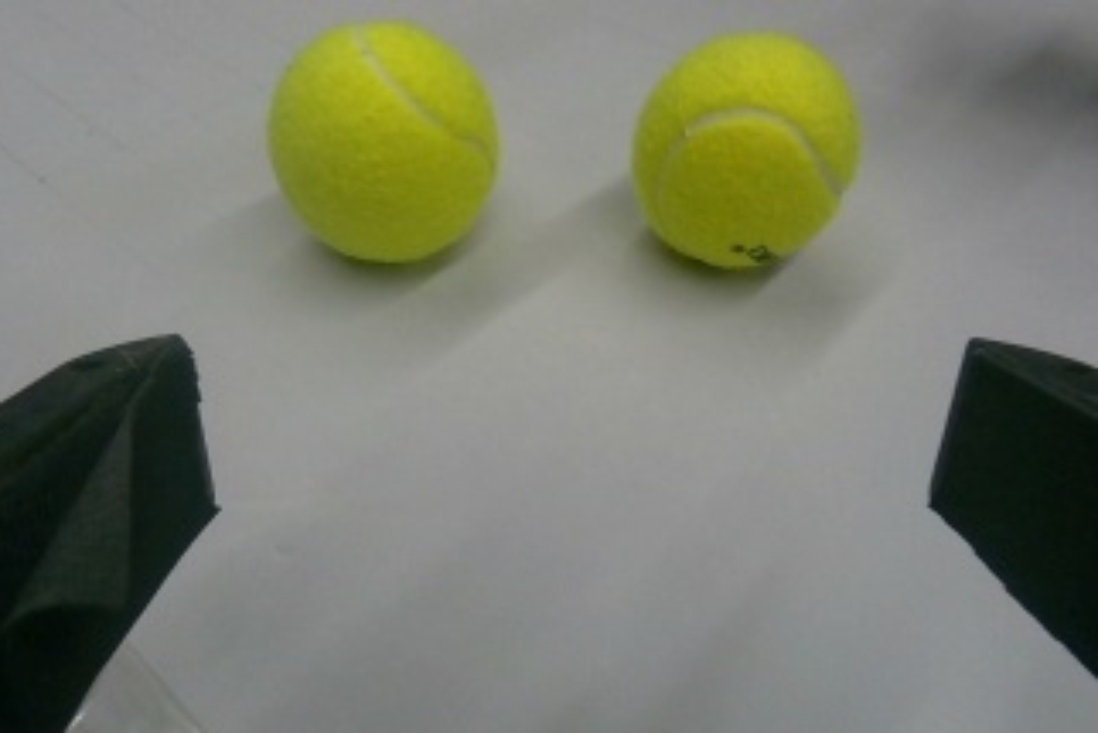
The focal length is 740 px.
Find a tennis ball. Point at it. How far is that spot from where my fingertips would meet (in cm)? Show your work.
Where the fingertips would meet: at (572, 377), depth ~ 10.8 cm
Tennis ball: at (380, 117), depth ~ 19.0 cm
Forward = object depth - fingertip depth = 19.0 - 10.8 = 8.2 cm
Right of the fingertips ~ -4.6 cm
Down from the fingertips ~ -7.1 cm
Straight-line distance = sqrt(forward**2 + right**2 + down**2) = sqrt(8.2**2 + (-4.6)**2 + (-7.1)**2) = 11.8 cm
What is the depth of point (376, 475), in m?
0.185
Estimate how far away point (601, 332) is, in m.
0.220
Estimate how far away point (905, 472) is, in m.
0.191
